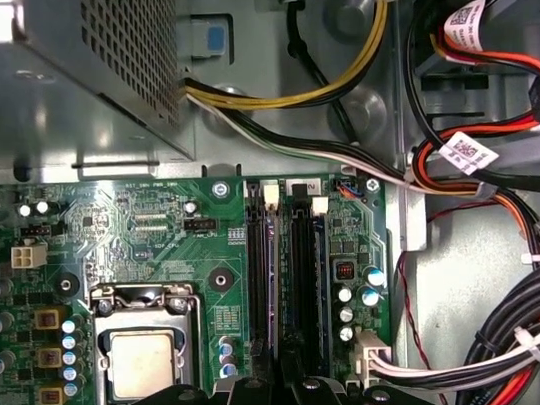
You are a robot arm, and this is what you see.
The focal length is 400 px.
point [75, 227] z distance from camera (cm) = 18.6
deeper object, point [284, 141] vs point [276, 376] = point [284, 141]
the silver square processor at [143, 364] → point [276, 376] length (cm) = 8.1
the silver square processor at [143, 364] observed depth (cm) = 18.1
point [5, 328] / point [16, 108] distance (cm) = 14.9
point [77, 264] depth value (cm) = 18.6
